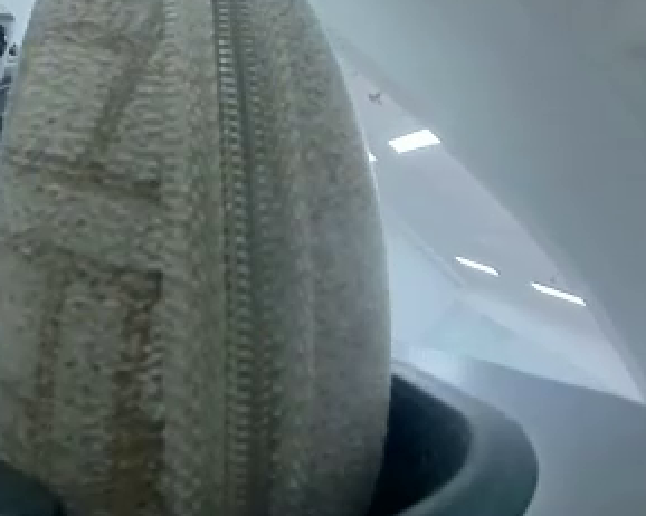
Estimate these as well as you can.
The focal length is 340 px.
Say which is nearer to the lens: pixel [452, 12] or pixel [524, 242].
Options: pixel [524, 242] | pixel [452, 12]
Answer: pixel [452, 12]
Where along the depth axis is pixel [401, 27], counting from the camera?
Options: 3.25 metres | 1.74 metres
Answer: 1.74 metres
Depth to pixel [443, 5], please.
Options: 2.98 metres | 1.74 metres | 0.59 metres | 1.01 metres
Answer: 1.74 metres
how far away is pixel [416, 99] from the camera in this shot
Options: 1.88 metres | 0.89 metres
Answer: 1.88 metres
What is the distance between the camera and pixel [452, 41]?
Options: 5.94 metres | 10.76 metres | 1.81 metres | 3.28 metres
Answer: 1.81 metres
